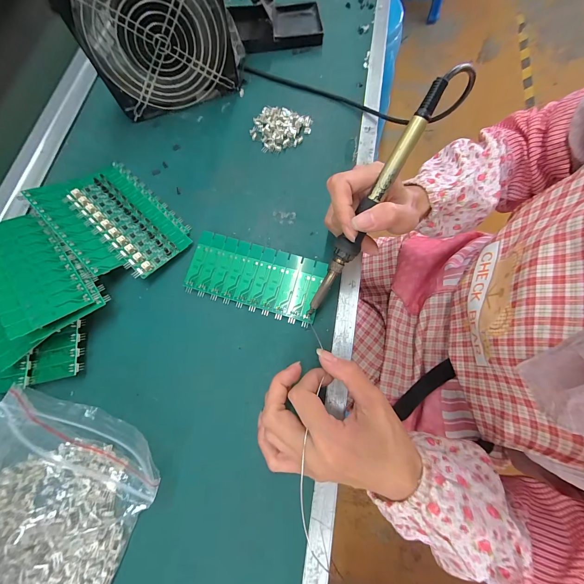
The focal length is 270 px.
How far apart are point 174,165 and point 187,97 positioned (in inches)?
3.72

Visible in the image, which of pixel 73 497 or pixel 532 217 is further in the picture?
pixel 532 217

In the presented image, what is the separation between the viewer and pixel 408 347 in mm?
400

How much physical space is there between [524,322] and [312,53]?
1.419 ft

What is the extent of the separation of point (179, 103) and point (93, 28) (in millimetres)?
100

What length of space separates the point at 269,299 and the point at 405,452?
0.170 meters

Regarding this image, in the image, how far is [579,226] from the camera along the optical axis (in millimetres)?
200

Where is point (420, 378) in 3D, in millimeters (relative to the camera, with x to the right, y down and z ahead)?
(170, 115, 361)

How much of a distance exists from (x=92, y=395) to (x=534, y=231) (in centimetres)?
43.0

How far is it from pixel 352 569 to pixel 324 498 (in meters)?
0.960

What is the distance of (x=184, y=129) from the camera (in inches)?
13.78

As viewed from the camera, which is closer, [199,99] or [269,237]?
[269,237]

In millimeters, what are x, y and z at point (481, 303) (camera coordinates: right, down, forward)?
(194, 12, 278)

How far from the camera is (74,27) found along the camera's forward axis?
0.258 metres

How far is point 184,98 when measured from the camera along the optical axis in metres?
0.345

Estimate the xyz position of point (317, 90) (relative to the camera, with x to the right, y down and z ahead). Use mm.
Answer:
(34, -267, 361)

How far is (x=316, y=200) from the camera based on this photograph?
0.316m

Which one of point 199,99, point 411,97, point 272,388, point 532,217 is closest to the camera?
point 272,388

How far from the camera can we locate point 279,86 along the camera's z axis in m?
0.365

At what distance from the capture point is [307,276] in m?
0.277

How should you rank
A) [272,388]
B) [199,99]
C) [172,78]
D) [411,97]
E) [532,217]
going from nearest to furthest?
[272,388]
[532,217]
[172,78]
[199,99]
[411,97]

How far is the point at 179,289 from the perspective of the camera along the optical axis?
297mm

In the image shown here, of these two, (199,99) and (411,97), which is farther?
(411,97)
